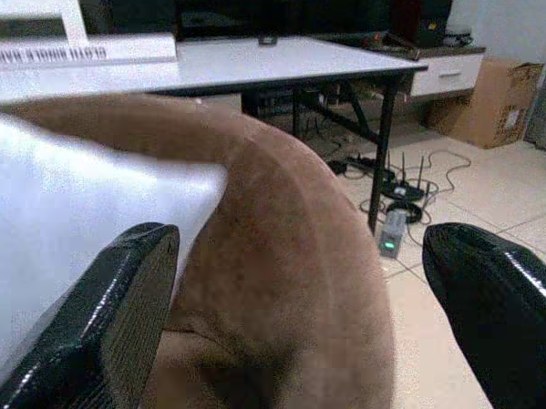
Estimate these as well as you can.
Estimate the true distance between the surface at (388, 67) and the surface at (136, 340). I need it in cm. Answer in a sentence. Measured in 3D, the distance from the surface at (388, 67) to the surface at (136, 340) is 99.6 cm.
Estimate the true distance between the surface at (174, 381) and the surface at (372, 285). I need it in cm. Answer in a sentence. Measured in 3D, the distance from the surface at (174, 381) to the surface at (372, 285) is 33.2 cm.
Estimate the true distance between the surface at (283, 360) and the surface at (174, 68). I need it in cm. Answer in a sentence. Measured in 3D, the distance from the surface at (283, 360) to the surface at (174, 68) is 73.4 cm.
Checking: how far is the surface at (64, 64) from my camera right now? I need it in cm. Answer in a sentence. Looking through the camera, the surface at (64, 64) is about 94.9 cm away.
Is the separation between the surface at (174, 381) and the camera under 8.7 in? no
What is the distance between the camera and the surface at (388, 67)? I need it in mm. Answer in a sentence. The camera is separated from the surface at (388, 67) by 939 mm.
